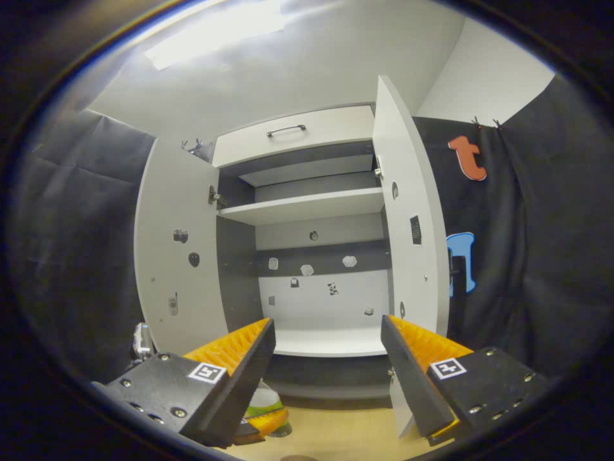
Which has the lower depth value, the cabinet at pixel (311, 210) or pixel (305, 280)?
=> the cabinet at pixel (311, 210)
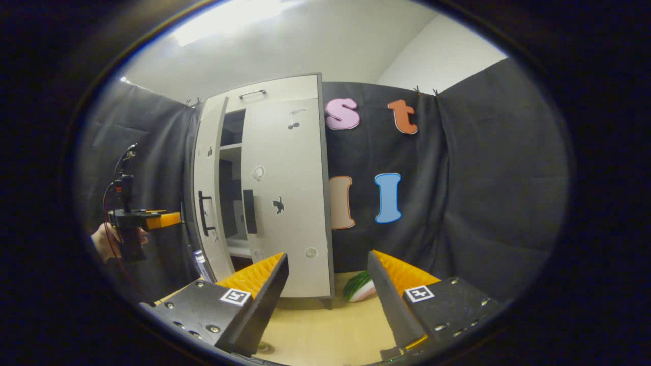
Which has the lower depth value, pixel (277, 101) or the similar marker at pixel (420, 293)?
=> the similar marker at pixel (420, 293)
